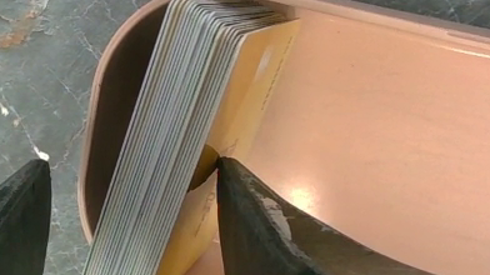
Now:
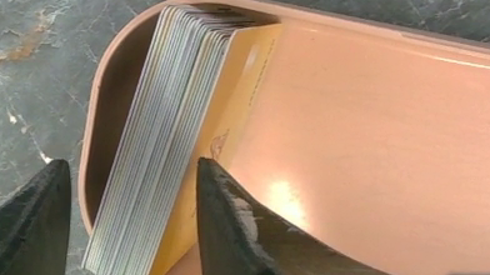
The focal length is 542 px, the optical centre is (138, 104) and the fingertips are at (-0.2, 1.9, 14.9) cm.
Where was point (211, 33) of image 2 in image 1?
[225, 28]
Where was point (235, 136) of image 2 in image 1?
[249, 139]
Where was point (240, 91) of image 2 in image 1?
[254, 92]
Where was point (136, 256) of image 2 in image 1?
[138, 272]
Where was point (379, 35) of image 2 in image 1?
[408, 30]
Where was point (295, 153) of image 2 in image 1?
[317, 157]
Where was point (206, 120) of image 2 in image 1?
[216, 123]
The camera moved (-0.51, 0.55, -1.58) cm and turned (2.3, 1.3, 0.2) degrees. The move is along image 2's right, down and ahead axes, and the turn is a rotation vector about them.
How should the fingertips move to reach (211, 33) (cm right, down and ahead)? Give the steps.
Match in image 1: (225, 28)
Lens distortion: small
With the camera's turn undone = (225, 28) rotated by (-2.3, -1.3, -0.2) degrees = (212, 50)
Shift in y = 50 - 33 = 17 px
Pixels from centre = 50 - 104 = -54 px
Depth = (focal length * move down - pixels from centre * move ahead) / shift = (542 * 0.55 - (-54) * (-1.58)) / 17 = (298.1 - 85.32) / 17 = 212.78 / 17 = 12.5 cm
Right of the camera = (x - centre x) * depth / focal length = (211 - 138) * 12.5 / 542 = 1.7 cm
Down from the camera = (y - centre y) * depth / focal length = (33 - 104) * 12.5 / 542 = -1.6 cm
From the fingertips = (right, down, depth) - fingertips = (1.7, -1.6, 12.5) - (-0.2, 1.9, 14.9) = (1.9, -3.5, -2.4) cm
Between the fingers? no
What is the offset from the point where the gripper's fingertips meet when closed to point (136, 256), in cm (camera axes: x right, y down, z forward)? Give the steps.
Match in image 1: (138, 272)
Lens distortion: small
With the camera's turn undone = (138, 272) rotated by (-2.3, -1.3, -0.2) degrees = (126, 296)
Shift in y = 296 - 256 = 40 px
Pixels from centre = 296 - 104 = 192 px
Depth = (focal length * move down - pixels from centre * move ahead) / shift = (542 * 0.55 - 192 * (-1.58)) / 40 = (298.1 - (-303.36)) / 40 = 601.46 / 40 = 15.0 cm
Right of the camera = (x - centre x) * depth / focal length = (136 - 138) * 15.0 / 542 = -0.1 cm
Down from the camera = (y - centre y) * depth / focal length = (256 - 104) * 15.0 / 542 = 4.2 cm
From the fingertips = (right, down, depth) - fingertips = (-0.1, 4.2, 15.0) - (-0.2, 1.9, 14.9) = (0.1, 2.3, 0.1) cm
Between the fingers? maybe
